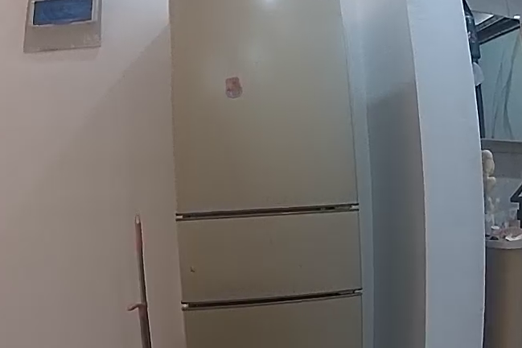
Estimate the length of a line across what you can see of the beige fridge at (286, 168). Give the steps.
True size ≈ 50.4 cm
Edge pixels: (176, 173), (354, 165)
Apparent size = √((354 - 176)² + (173 - 165)²) = 178 px
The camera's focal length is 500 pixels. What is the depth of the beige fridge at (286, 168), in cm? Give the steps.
Depth = focal length × true size / apparent size = 500 × 50.4 / 178 = 141.6 cm
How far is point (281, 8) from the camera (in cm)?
136.0
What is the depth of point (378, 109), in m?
1.808
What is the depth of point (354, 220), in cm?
138.9
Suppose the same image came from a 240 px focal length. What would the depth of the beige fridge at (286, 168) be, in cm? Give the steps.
Depth = focal length × true size / apparent size = 240 × 50.4 / 178 = 68.0 cm
